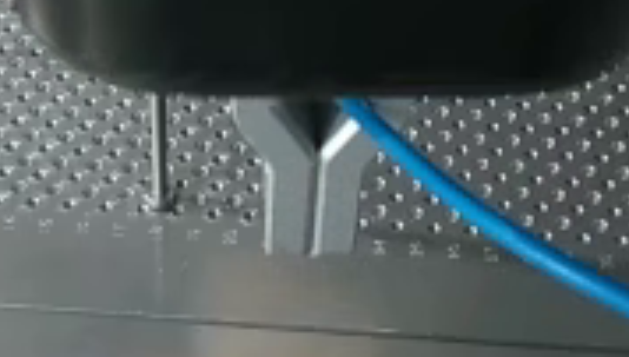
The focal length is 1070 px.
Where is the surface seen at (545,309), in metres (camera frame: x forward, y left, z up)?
(0.564, -0.118, -0.067)

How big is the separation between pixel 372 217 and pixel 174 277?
0.116m

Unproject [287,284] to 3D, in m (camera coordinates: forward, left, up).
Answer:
(0.559, 0.014, -0.055)

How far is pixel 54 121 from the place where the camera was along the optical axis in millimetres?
620

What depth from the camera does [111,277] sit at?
0.550m

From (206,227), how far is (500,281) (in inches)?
6.18

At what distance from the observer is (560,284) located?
1.889 ft

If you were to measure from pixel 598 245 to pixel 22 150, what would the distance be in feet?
1.060

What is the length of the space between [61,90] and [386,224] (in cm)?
21.2

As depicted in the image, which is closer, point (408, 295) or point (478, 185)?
point (408, 295)

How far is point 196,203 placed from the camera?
1.932 ft

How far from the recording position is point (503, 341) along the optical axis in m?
0.548

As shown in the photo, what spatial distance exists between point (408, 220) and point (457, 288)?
0.048 m

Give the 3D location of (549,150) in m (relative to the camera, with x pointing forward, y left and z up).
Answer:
(0.641, -0.136, 0.017)

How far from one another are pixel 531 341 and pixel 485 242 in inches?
2.52

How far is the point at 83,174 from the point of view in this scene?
594 millimetres

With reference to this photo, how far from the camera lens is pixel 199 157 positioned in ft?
2.006

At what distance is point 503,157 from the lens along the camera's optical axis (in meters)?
0.633

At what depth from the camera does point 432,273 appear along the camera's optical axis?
1.877 ft

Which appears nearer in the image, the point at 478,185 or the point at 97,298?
the point at 97,298
